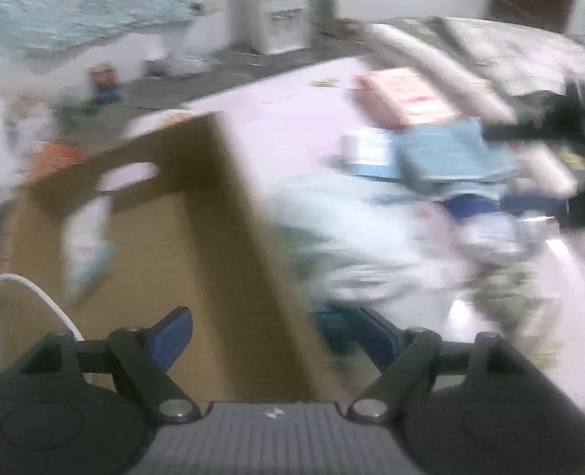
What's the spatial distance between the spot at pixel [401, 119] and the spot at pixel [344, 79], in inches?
7.8 in
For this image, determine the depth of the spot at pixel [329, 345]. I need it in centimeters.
26.8 cm
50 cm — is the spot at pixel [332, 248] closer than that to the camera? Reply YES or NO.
YES
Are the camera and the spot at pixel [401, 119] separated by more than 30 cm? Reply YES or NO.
YES
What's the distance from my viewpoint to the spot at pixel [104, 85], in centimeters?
150.4 cm
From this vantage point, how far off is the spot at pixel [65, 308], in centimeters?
33.2 cm
